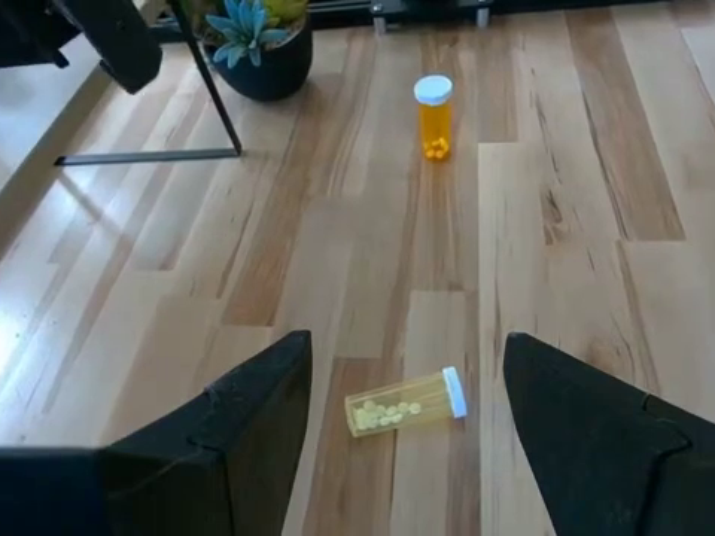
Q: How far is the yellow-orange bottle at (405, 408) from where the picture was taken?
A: It's roughly 27 centimeters from the lens.
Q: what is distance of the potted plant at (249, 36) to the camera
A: Roughly 40 centimeters.
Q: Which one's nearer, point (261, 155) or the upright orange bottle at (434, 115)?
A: The upright orange bottle at (434, 115) is closer to the camera.
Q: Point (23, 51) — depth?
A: Maybe 20 centimeters.
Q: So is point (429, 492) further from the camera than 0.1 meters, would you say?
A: Yes
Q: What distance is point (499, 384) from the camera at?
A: 27 centimeters.
